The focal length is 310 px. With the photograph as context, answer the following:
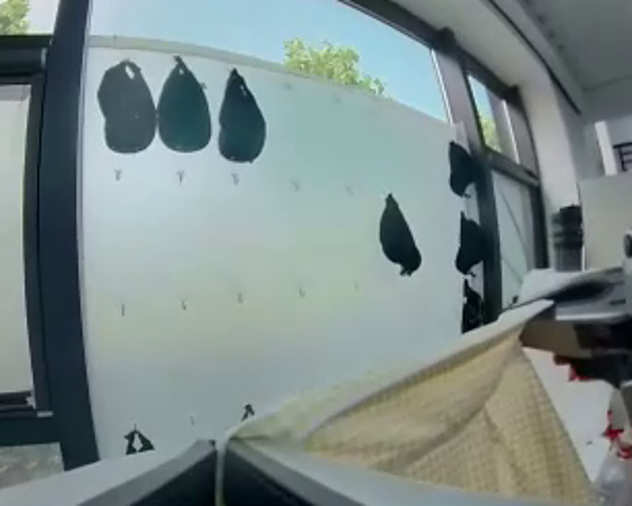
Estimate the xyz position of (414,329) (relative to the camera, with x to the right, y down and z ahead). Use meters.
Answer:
(0.381, 0.282, 1.200)

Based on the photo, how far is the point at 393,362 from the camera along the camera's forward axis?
1118mm

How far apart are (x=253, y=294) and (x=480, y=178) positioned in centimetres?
126.7

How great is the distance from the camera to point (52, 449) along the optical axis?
42.9 centimetres

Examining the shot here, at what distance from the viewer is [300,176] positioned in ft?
3.07

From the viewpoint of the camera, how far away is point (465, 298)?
1.44m

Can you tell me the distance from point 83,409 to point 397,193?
1.18m

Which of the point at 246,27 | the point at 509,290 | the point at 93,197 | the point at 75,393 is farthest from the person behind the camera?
the point at 509,290

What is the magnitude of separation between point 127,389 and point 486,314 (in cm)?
153.2

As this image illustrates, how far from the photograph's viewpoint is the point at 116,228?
2.002ft

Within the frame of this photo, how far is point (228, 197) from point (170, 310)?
1.082 ft

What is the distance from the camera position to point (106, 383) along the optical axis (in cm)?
55.4

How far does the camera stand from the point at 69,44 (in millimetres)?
493

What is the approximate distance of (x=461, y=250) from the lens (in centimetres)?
143.8

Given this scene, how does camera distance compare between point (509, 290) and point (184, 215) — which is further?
point (509, 290)

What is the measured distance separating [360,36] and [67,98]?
118.8cm

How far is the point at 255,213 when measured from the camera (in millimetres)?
831

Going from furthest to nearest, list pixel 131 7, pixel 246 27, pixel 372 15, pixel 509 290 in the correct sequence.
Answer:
pixel 509 290 > pixel 372 15 > pixel 246 27 > pixel 131 7

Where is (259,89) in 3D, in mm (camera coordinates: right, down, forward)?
(-146, -490, 885)

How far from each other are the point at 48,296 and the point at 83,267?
0.13m

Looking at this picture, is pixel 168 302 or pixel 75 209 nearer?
pixel 75 209

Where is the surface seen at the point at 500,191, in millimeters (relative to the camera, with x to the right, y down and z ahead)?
(1001, -339, 1681)
